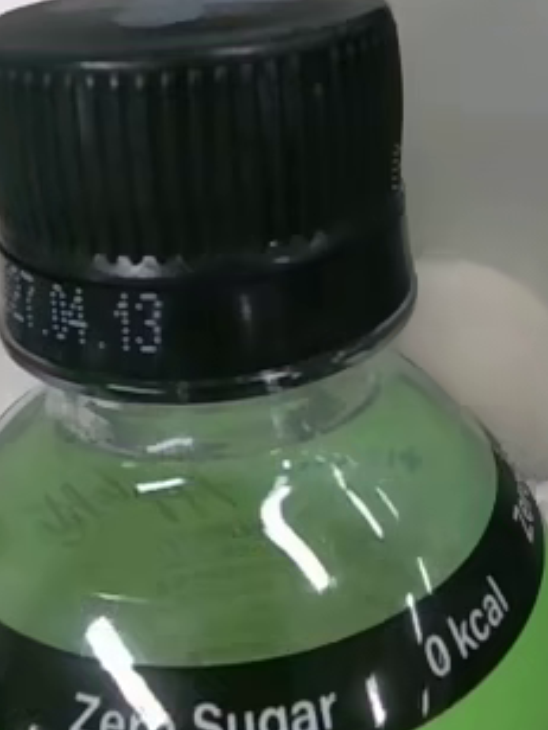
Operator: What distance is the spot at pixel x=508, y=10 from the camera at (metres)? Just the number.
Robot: 0.33
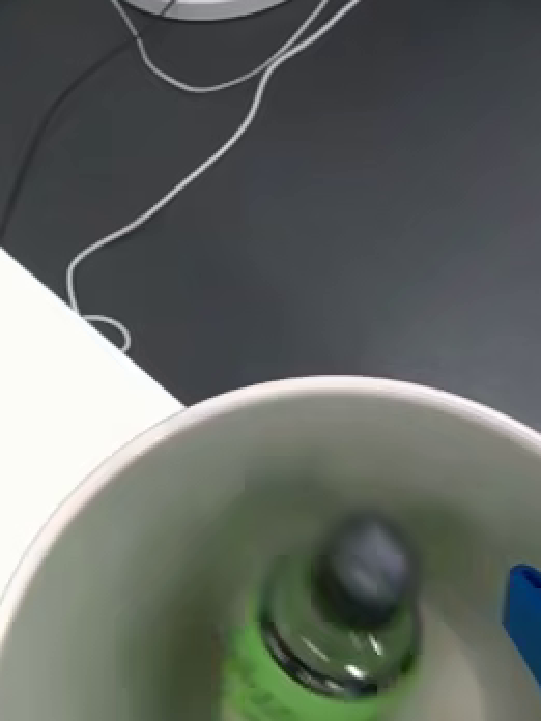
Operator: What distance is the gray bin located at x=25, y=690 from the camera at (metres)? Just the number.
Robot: 0.25
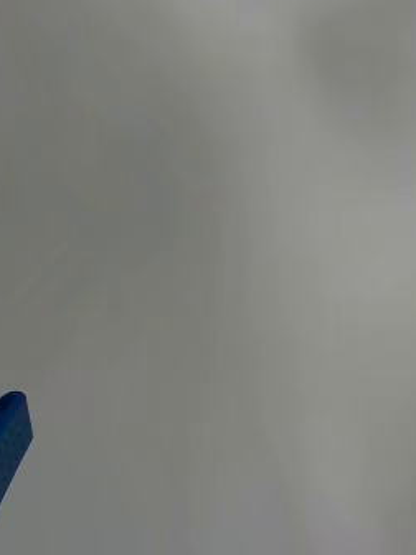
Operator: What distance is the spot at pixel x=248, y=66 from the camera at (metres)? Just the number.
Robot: 0.49
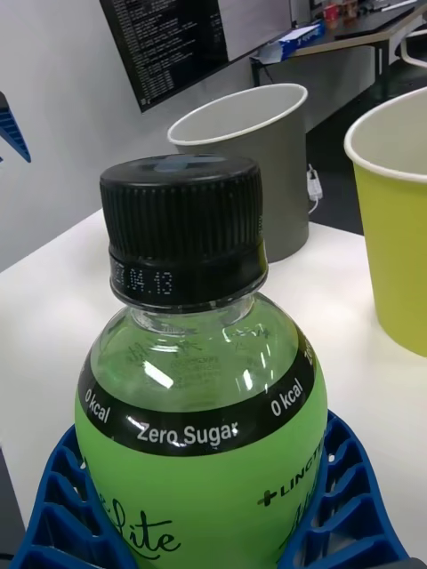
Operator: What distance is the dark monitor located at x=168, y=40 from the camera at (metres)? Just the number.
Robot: 1.48
